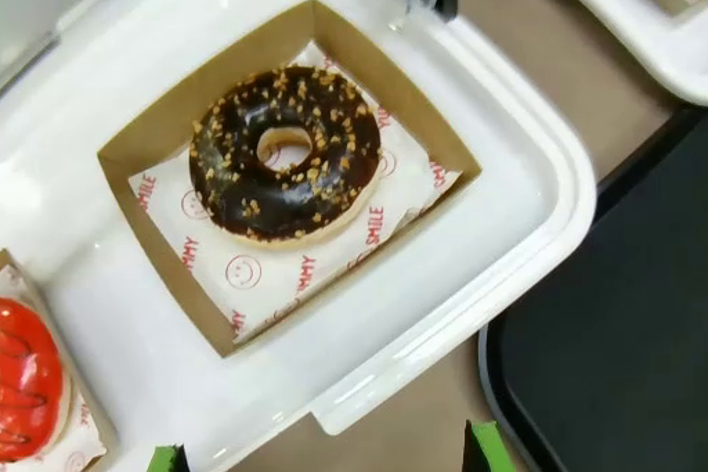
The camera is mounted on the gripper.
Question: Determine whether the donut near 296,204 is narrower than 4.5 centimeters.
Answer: Nope

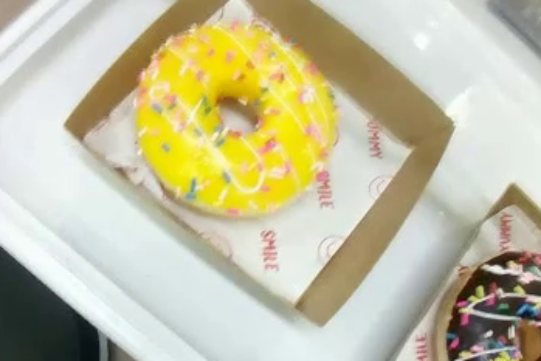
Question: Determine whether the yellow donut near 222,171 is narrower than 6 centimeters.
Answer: Nope

